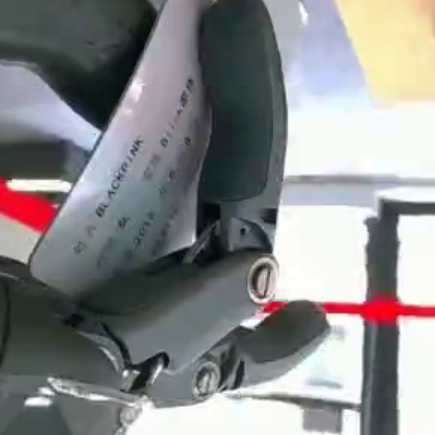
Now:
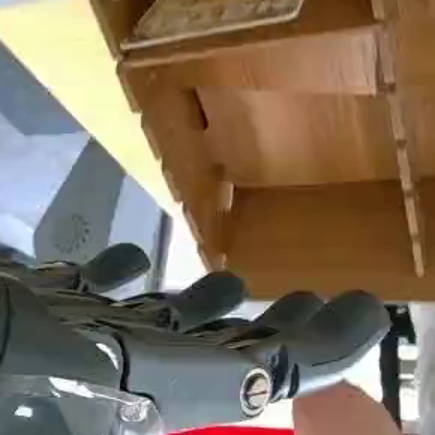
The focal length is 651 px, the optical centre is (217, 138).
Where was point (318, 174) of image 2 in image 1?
out of view
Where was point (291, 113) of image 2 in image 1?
out of view
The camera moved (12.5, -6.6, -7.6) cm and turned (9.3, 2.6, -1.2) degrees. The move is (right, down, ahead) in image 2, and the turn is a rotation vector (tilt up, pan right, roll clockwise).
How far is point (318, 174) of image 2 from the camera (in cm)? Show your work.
Same point in image 1: out of view, so can't triangulate
Estimated depth ~ 32.5 cm
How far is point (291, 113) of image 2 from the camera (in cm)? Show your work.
Same point in image 1: out of view, so can't triangulate
Estimated depth ~ 30.4 cm
